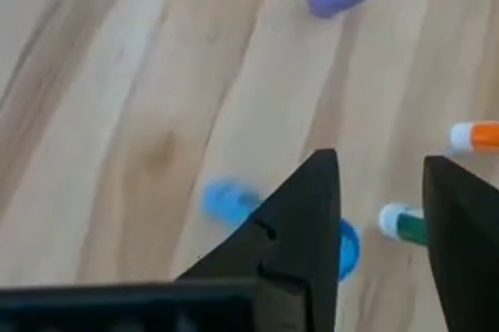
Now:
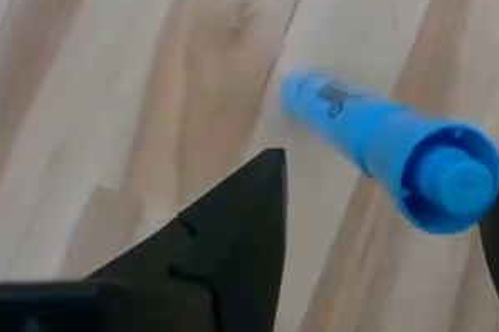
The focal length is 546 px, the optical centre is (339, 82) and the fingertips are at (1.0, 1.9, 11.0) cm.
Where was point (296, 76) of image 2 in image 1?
[215, 185]
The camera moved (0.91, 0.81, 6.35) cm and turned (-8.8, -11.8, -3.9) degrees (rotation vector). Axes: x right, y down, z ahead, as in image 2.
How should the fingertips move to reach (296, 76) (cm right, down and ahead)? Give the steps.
In image 1: (215, 185)
Lens distortion: small
With the camera's turn undone = (215, 185) rotated by (8.8, 11.8, 3.9) degrees = (327, 94)
Parallax in x = 327 − 296 = 31 px
Pixels from centre = 327 − 339 = -12 px
Depth = (focal length × move right − pixels from centre × move ahead) ÷ parallax = (546 × 0.91 − (-12) × 6.35) ÷ 31 = (496.86 − (-76.2)) ÷ 31 = 573.06 ÷ 31 = 18.5 cm
Right of the camera = (x − centre x) × depth ÷ focal length = (296 − 339) × 18.5 ÷ 546 = -1.5 cm
Down from the camera = (y − centre y) × depth ÷ focal length = (76 − 82) × 18.5 ÷ 546 = -0.2 cm
From the fingertips = (right, down, depth) − fingertips = (-1.5, -0.2, 18.5) − (1.0, 1.9, 11.0) = (-2.5, -2.1, 7.5) cm
Is that point where the fingertips would close? no
